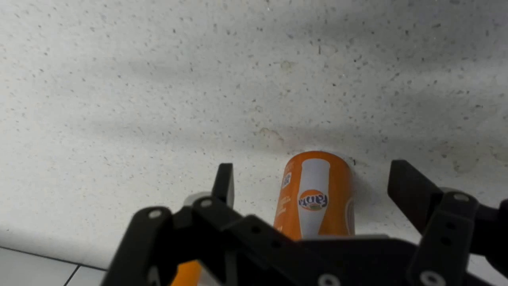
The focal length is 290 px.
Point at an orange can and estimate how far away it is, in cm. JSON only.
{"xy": [314, 213], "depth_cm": 17.0}
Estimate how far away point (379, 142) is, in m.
0.21
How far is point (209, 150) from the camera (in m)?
0.25
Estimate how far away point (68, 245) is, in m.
0.45
